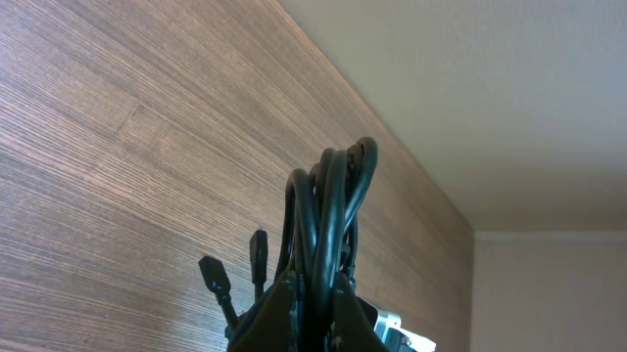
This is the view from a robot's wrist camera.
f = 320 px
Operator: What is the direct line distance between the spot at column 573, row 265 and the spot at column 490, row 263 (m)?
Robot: 0.193 metres
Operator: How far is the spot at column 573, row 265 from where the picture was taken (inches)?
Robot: Looks like 31.5 inches.
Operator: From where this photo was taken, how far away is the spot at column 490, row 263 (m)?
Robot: 0.926 metres.
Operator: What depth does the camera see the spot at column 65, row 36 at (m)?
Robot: Estimated at 0.287 metres.
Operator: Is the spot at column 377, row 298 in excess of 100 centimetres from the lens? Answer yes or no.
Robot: no
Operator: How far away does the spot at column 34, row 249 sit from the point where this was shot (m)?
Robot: Close to 0.251 metres.
